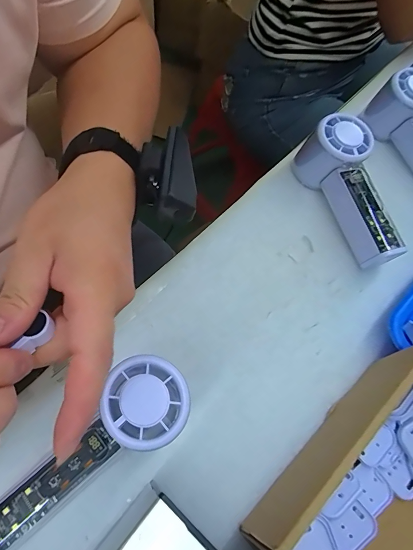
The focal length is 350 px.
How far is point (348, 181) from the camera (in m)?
0.33
